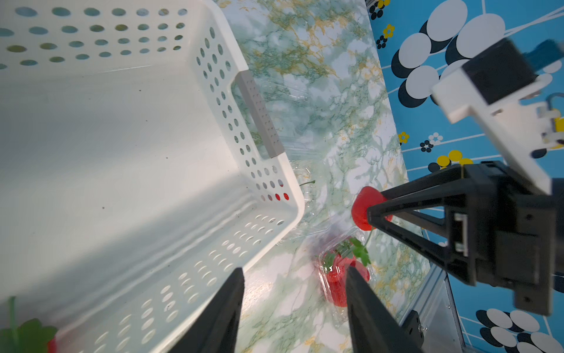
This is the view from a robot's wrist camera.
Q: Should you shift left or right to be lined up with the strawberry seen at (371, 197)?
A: right
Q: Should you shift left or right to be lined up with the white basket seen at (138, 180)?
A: left
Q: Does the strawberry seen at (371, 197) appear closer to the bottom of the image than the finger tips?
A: no
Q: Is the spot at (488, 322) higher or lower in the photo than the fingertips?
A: lower
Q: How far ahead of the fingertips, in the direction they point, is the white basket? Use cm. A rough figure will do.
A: 10
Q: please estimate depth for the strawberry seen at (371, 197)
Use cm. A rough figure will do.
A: 20
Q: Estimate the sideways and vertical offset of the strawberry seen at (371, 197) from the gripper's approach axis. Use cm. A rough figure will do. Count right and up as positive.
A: 8, -3
